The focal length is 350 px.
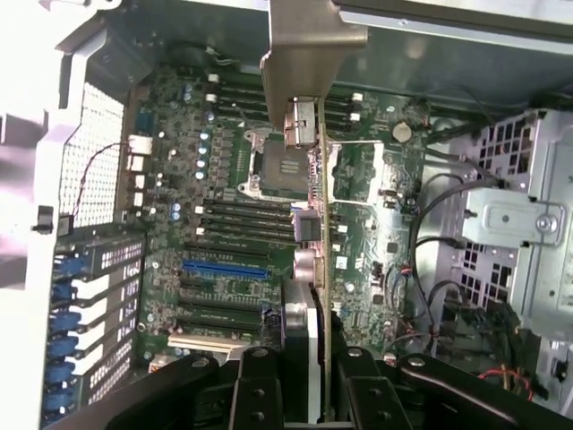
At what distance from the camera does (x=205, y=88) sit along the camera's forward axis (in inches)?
14.36

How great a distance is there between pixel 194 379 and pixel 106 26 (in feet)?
0.795

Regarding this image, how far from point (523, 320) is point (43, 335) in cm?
37.1

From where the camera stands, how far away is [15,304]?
1.290 feet

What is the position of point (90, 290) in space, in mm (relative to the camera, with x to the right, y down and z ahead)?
(-152, 56, 272)

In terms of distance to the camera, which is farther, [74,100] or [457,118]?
[457,118]

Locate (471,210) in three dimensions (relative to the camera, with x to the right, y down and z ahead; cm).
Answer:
(15.8, -0.7, 29.9)

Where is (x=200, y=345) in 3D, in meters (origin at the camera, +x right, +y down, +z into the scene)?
(-0.089, 0.133, 0.370)

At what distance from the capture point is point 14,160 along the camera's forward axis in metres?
0.382

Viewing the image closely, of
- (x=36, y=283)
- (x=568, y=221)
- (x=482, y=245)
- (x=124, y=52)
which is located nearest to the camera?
(x=36, y=283)

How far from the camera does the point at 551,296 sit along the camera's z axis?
303mm

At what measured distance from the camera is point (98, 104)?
28.5 cm

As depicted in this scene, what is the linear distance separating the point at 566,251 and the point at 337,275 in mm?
205

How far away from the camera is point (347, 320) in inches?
15.03

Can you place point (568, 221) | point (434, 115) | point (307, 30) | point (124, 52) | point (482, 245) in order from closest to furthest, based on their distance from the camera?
point (307, 30)
point (124, 52)
point (568, 221)
point (482, 245)
point (434, 115)

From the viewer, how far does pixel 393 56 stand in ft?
0.917

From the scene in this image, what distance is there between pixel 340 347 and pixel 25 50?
461mm

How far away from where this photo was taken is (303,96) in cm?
12.2

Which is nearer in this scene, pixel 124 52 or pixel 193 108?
pixel 124 52

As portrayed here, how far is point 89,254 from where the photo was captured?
10.50 inches

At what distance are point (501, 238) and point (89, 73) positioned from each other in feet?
1.149

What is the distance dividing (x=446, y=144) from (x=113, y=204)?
0.354 m

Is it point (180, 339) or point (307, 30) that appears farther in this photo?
point (180, 339)
